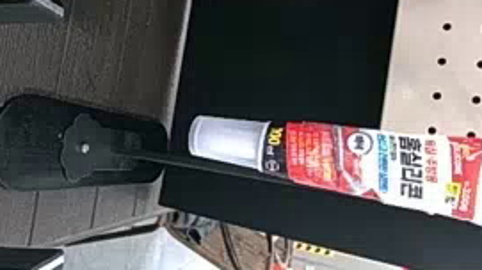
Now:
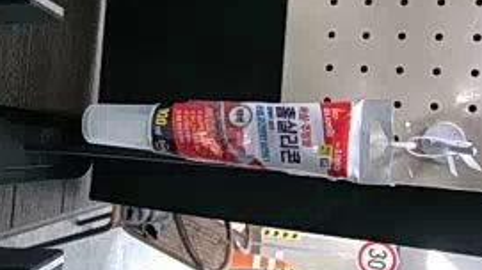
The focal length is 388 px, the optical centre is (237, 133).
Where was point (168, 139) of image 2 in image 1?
[279, 160]
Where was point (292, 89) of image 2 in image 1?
[394, 116]
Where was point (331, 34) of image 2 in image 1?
[442, 61]
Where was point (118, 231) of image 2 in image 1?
[160, 232]
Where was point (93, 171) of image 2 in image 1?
[163, 178]
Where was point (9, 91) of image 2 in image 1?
[102, 94]
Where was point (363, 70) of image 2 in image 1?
[475, 101]
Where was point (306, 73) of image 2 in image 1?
[411, 100]
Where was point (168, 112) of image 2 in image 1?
[281, 132]
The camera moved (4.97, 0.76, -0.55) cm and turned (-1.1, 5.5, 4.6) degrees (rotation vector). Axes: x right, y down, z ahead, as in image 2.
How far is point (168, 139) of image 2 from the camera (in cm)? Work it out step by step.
Same point in image 1: (279, 160)
Lens distortion: small
Without the rotation = (279, 160) rotated by (1.1, -5.5, -4.6) degrees = (243, 150)
Disparity in x = 243 − 168 = 75 px
Pixels from centre = 243 − 237 = 6 px
Depth = (focal length × move right − pixels from centre × move ahead) / disparity = (388 × 4.97 − 6 × (-0.55)) / 75 = (1928.36 − (-3.3)) / 75 = 1931.66 / 75 = 25.8 cm
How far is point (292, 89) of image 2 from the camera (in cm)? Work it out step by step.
Same point in image 1: (394, 116)
Lens distortion: small
Without the rotation = (394, 116) rotated by (1.1, -5.5, -4.6) degrees = (350, 99)
Disparity in x = 350 − 292 = 58 px
Pixels from centre = 350 − 237 = 113 px
Depth = (focal length × move right − pixels from centre × move ahead) / disparity = (388 × 4.97 − 113 × (-0.55)) / 58 = (1928.36 − (-62.15)) / 58 = 1990.51 / 58 = 34.3 cm
